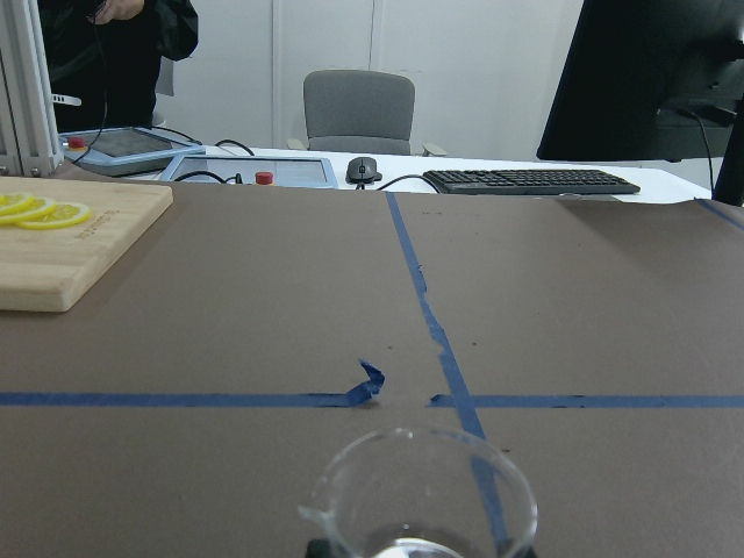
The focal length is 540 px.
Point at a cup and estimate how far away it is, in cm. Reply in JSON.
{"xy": [409, 493], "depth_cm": 21.9}
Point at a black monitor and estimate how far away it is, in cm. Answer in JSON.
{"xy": [652, 78], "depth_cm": 71.2}
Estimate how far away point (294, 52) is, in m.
2.343
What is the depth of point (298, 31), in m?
2.307
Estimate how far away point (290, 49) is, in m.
2.334
